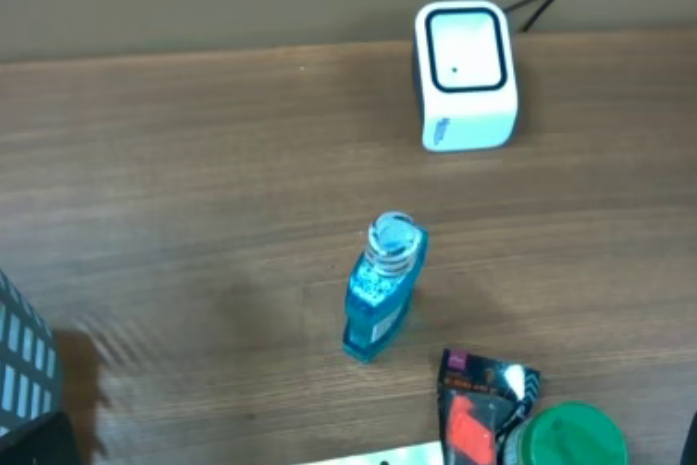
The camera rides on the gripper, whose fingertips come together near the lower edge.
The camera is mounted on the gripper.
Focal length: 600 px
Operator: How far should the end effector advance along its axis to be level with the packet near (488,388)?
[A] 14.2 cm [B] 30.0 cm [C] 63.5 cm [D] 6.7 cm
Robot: B
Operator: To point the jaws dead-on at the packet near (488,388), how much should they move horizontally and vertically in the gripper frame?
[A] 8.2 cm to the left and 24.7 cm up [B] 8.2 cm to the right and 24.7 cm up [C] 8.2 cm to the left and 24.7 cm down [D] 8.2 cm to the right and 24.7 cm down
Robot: D
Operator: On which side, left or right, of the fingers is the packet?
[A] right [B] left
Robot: A
